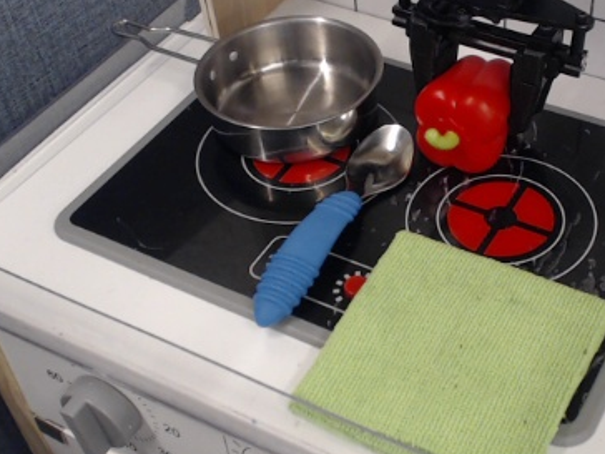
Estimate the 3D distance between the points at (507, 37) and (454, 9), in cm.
3.8
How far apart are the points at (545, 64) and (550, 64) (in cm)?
0.8
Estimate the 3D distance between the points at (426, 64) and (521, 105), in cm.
5.3
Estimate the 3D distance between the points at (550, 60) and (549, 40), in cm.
1.0
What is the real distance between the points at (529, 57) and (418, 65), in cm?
6.3
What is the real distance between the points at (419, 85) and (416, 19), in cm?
3.8
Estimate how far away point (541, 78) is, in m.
0.48
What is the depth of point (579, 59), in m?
0.48
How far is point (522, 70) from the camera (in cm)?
48.1
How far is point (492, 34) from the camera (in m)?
0.49
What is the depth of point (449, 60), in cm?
52.8
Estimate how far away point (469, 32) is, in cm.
49.4
